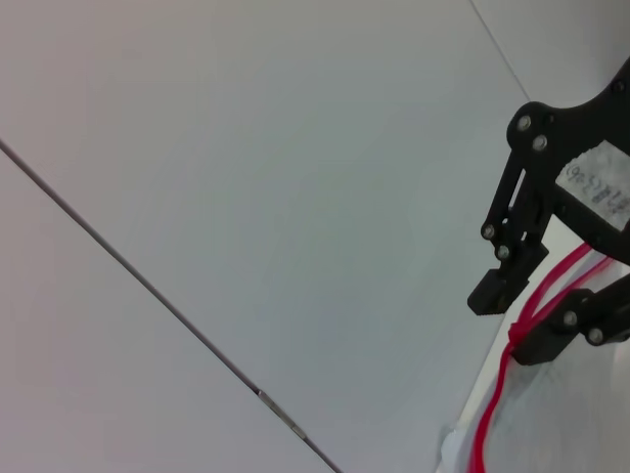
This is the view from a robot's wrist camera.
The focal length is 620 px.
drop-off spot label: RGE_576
how about the spot at pixel (328, 401), is it farther than 0.24 m from the camera
(Y/N) Answer: Y.
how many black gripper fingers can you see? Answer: two
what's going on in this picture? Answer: a black robot gripper is at the right edge next to a clear plastic bag with red strings, in front of a plain pale grey surface with a dark seam running across it.
Tell which is farther away: the spot at pixel (196, 31) or the red strip at (482, 432). Reply in plain English. Answer: It's the red strip at (482, 432).
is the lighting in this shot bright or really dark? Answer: fairly bright
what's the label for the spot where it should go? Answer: RGE_576
